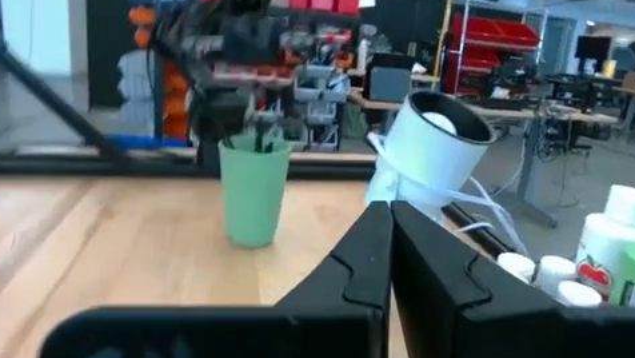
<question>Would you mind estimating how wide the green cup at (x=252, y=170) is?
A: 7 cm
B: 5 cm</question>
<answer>A</answer>
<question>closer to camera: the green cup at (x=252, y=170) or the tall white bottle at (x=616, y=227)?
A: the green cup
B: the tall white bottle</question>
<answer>B</answer>
